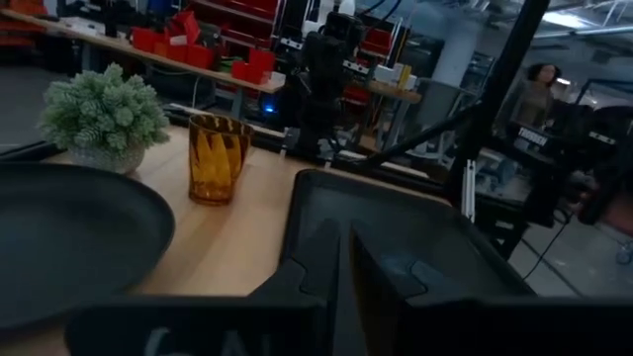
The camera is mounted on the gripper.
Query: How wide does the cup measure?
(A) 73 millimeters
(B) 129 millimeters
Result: A
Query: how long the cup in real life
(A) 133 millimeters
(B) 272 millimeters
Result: A
